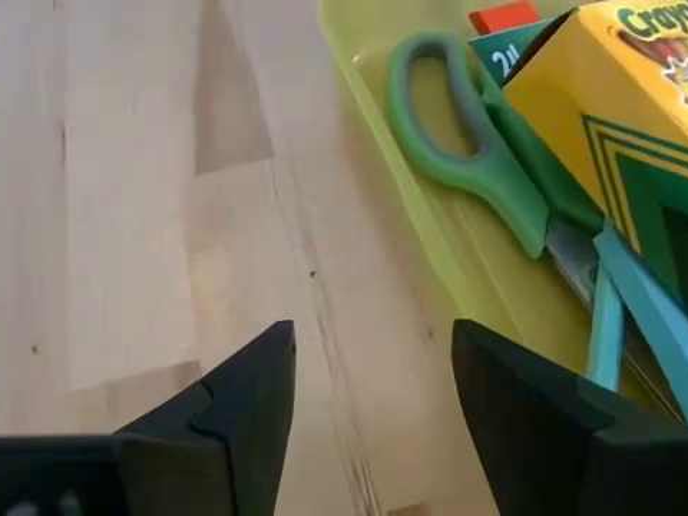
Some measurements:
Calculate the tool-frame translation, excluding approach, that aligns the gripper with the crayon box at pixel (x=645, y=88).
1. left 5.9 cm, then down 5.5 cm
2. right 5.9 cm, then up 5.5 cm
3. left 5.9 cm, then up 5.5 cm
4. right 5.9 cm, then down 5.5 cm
2. right 5.9 cm, then up 5.5 cm
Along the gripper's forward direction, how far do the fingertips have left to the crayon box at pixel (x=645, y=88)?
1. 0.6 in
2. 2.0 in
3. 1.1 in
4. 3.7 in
1. 0.6 in
